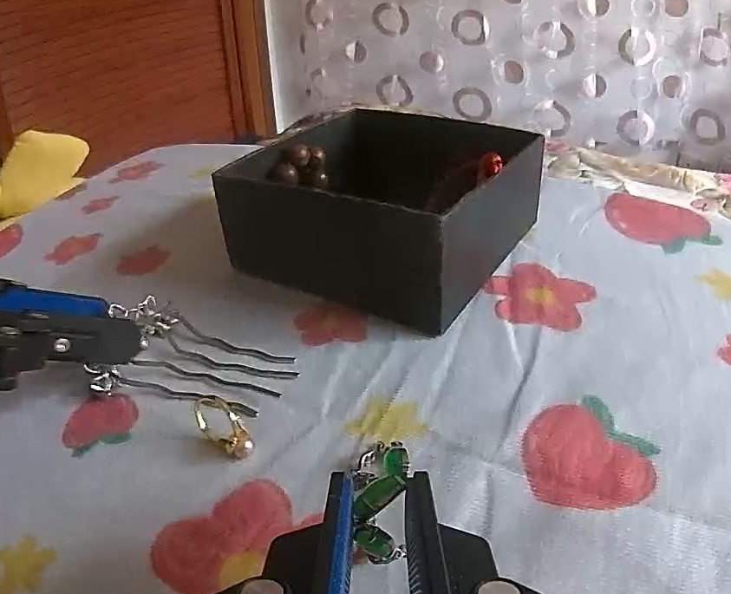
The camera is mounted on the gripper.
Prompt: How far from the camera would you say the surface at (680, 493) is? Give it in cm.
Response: Maybe 14.6 cm.

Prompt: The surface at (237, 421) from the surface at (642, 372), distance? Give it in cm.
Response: approx 16.1 cm

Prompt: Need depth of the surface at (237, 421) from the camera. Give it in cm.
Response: 18.7 cm or so.

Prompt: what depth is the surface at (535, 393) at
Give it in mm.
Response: It's 192 mm away.

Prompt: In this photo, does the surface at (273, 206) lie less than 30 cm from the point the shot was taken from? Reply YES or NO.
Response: YES

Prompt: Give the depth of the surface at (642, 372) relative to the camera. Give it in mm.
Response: It's about 197 mm away.

